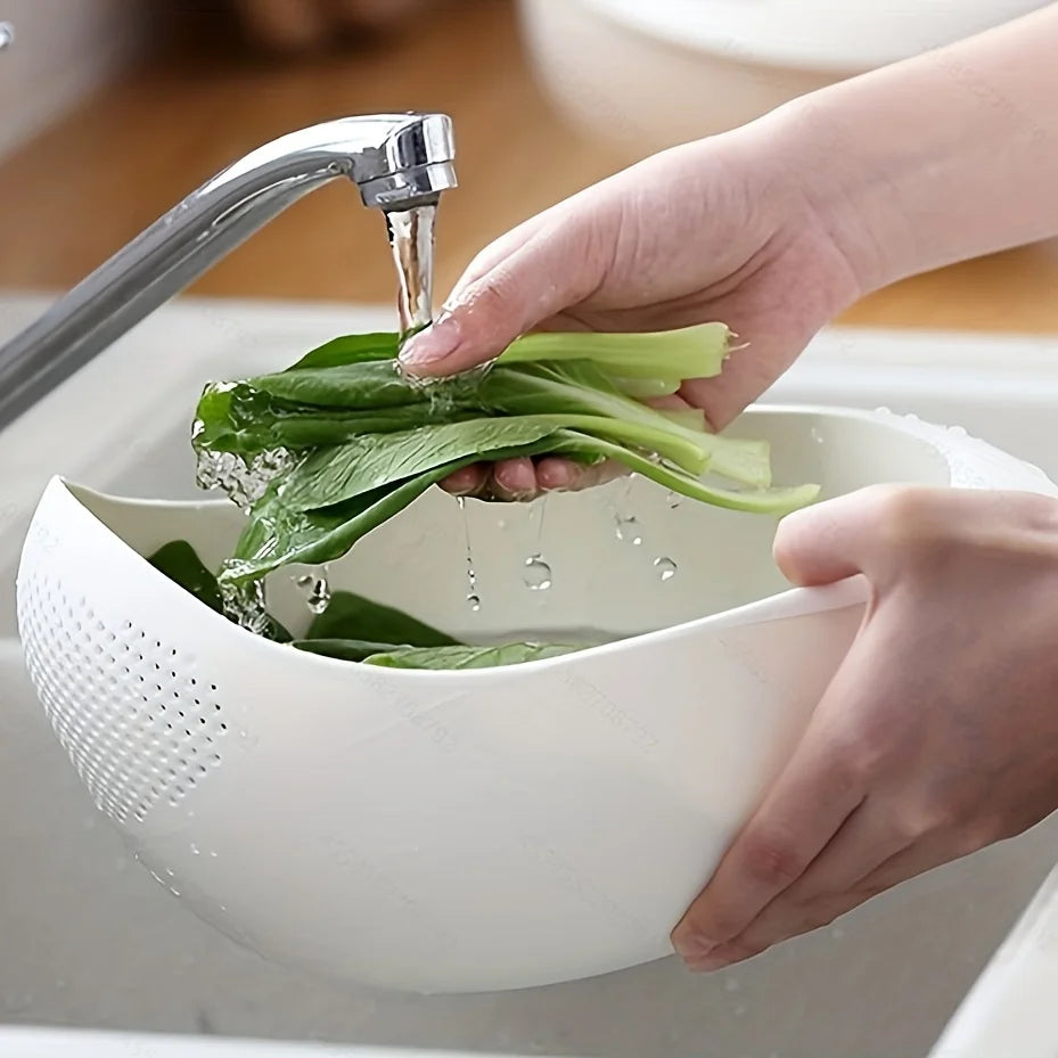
[request] Is distance camera to the green leafy vegetable near (x=448, y=433) smaller than 40 centimetres? Yes or no?
[reply] No
[request] Pixel (x=1046, y=29) and pixel (x=214, y=805): which of them is farther from the lens?
[reply] Pixel (x=1046, y=29)
[request] Quick one: depth of pixel (x=255, y=462)? Write numbers in words.
[reply] Ninety-two centimetres
[request] Roughly how far is pixel (x=106, y=639) from the green leafy vegetable near (x=448, y=433) in the actual scene? Write numbers in words.
[reply] Thirteen centimetres
[request] Depth to pixel (x=106, y=639), please. Write numbers in words.
[reply] Eighty-three centimetres
[request] Based on this photo, what's the distance between pixel (x=255, y=462) and pixel (x=214, y=805)? Write numbers in words.
[reply] Fourteen centimetres
